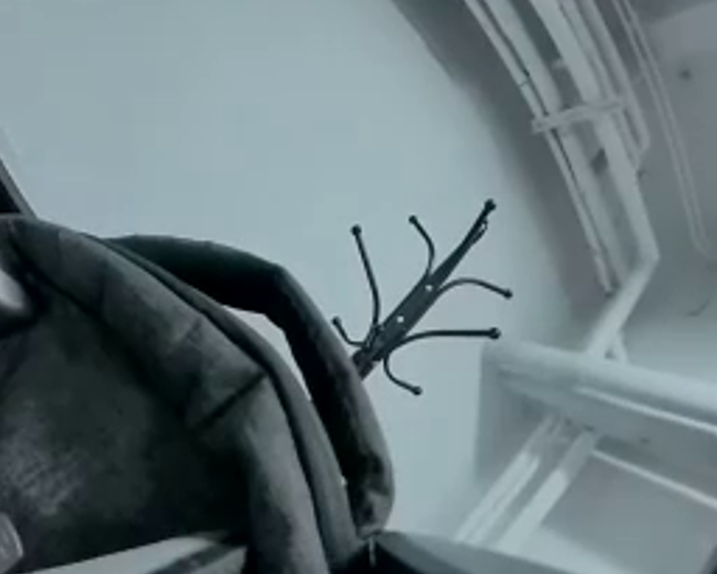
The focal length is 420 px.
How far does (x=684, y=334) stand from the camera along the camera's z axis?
174.3 centimetres

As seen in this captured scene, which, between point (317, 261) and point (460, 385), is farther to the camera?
point (460, 385)

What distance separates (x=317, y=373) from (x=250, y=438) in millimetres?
30

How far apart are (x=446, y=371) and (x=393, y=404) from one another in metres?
0.310

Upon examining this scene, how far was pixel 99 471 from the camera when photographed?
0.109 metres

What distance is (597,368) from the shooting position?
4.923 feet

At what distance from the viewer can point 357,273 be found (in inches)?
64.92

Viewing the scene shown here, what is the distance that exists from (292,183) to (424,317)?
0.795 m

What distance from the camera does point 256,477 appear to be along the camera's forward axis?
0.096 metres

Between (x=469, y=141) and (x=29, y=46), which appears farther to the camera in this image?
(x=469, y=141)

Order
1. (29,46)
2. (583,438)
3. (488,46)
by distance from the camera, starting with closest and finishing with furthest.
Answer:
1. (29,46)
2. (583,438)
3. (488,46)

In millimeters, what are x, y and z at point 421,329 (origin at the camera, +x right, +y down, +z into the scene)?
(273, 180, 1813)

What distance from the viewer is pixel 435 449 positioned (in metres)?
1.923

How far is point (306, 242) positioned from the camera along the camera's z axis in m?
1.541

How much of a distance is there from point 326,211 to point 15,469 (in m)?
1.502

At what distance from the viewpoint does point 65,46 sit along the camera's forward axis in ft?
3.600

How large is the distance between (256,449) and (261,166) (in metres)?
1.455

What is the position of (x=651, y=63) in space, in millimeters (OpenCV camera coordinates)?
(1252, -965, 1541)

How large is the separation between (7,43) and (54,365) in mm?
1578

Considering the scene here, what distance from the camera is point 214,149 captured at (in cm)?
135.8

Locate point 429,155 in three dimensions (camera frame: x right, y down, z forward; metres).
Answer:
(0.306, -0.560, 1.774)

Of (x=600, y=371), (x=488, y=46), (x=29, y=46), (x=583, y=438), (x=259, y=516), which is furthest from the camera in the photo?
(x=488, y=46)

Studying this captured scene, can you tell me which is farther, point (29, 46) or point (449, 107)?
point (449, 107)
